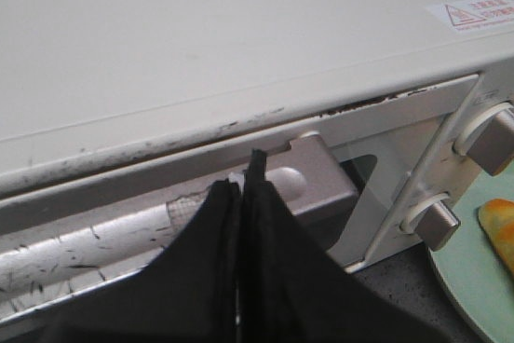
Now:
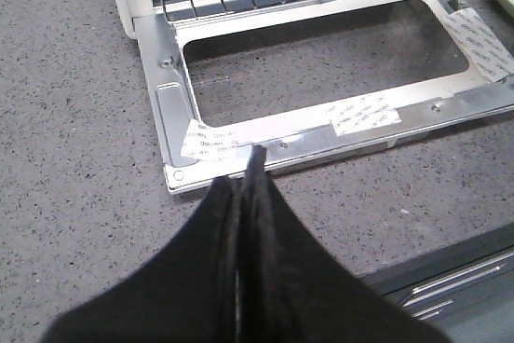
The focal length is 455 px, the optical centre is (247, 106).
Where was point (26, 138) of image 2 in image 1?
out of view
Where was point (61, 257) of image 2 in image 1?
out of view
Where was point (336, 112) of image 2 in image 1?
out of view
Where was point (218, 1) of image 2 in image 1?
out of view
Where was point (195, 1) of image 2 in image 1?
out of view
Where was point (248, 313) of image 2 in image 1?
on the gripper
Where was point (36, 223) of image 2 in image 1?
out of view
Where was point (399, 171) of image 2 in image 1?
out of view
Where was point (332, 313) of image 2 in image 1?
on the gripper
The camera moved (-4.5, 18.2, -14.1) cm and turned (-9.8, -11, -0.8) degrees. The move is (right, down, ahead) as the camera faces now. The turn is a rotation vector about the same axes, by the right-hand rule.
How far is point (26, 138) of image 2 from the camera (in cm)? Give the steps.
In image 1: out of view, so can't triangulate
Depth by eye ≈ 35.6 cm
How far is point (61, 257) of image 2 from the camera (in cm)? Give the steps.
In image 1: out of view, so can't triangulate
Depth by eye ≈ 30.1 cm
